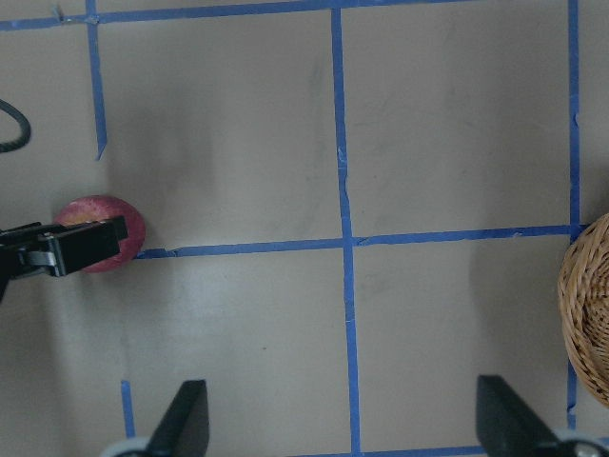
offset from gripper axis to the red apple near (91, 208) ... 8.3in left, 1.9in up
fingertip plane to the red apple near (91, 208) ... 10.0in
